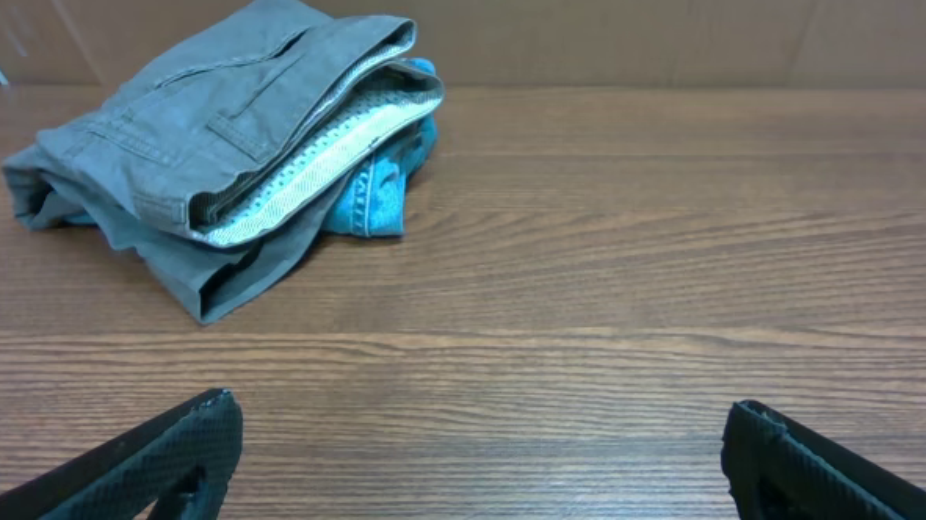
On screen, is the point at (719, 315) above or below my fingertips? The point at (719, 315) appears above the fingertips in the camera image.
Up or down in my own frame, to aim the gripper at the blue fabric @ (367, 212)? You'd move down.
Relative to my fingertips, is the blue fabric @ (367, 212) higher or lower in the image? In the image, the blue fabric @ (367, 212) appears higher than the fingertips.
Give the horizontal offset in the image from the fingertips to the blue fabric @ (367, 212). Should be 83 millimeters to the left.
